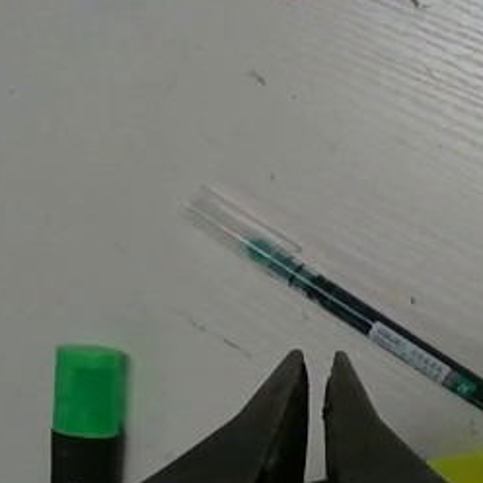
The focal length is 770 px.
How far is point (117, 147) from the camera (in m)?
0.295
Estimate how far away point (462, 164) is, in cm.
25.7
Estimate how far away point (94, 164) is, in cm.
29.8
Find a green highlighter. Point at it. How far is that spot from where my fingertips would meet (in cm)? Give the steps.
Where the fingertips would meet: pixel (316, 369), depth ≈ 14.9 cm
Green highlighter: pixel (90, 374), depth ≈ 28.4 cm
Forward = object depth - fingertip depth = 28.4 - 14.9 = 13.5 cm
Right of the fingertips ≈ -9.0 cm
Down from the fingertips ≈ 1.7 cm
Total distance = √(forward² + right² + down²) = √(13.5² + (-9.0)² + 1.7²) = 16.3 cm
